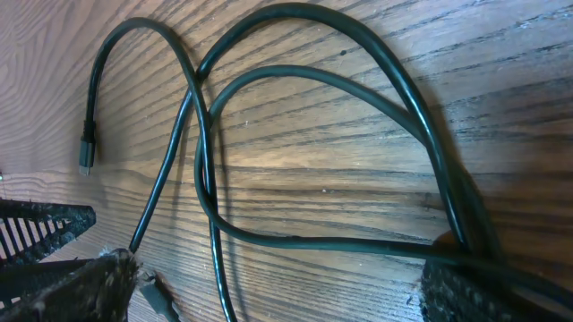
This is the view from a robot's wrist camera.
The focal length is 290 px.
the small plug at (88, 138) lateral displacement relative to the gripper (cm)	left 14.6
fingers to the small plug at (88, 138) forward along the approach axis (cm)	12.8
